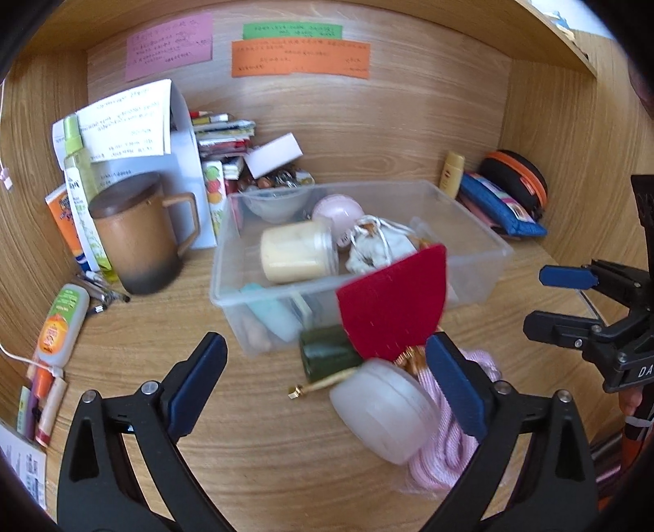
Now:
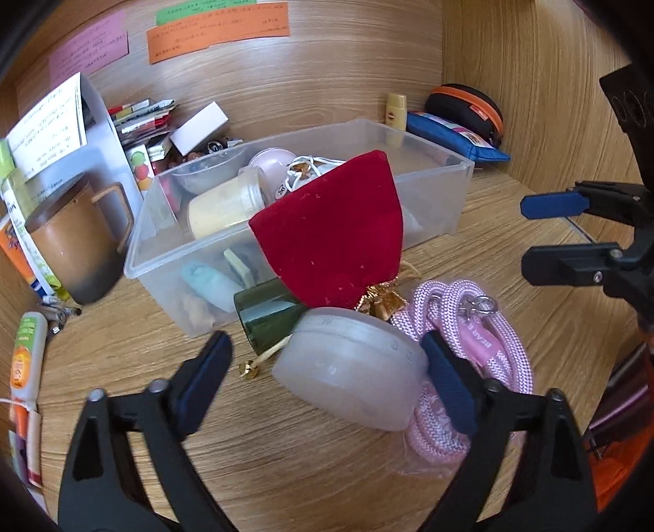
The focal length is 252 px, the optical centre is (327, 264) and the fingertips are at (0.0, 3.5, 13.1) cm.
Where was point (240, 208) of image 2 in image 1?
[311, 251]
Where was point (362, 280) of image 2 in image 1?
[405, 342]
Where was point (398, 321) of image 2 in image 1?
[423, 378]
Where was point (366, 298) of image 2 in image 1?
[404, 356]
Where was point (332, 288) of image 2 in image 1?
[382, 345]
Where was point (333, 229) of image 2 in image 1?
[395, 304]
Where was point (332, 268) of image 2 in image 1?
[385, 331]
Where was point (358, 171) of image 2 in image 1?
[423, 262]
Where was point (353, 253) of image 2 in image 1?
[403, 323]
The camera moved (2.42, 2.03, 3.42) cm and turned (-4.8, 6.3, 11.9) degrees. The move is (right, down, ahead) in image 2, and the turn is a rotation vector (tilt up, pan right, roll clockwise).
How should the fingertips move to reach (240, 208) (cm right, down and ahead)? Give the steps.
In image 1: (311, 251)
Lens distortion: too large to triangulate
Depth by eye ≈ 17.4 cm
Right of the camera ≈ -6.4 cm
Down from the camera ≈ -4.2 cm
Offset = (right, down, depth) - fingertips = (-6.4, -4.2, 17.4) - (0.0, 3.5, 13.1) = (-6.4, -7.7, 4.3) cm
Between the fingers? no
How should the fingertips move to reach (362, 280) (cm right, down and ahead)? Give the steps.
In image 1: (405, 342)
Lens distortion: too large to triangulate
Depth by eye ≈ 13.0 cm
Right of the camera = (x - centre x) × depth / focal length = (362 - 327) × 13.0 / 252 = 1.8 cm
Down from the camera = (y - centre y) × depth / focal length = (280 - 264) × 13.0 / 252 = 0.8 cm
Offset = (right, down, depth) - fingertips = (1.8, 0.8, 13.0) - (0.0, 3.5, 13.1) = (1.8, -2.7, -0.1) cm
Between the fingers? no
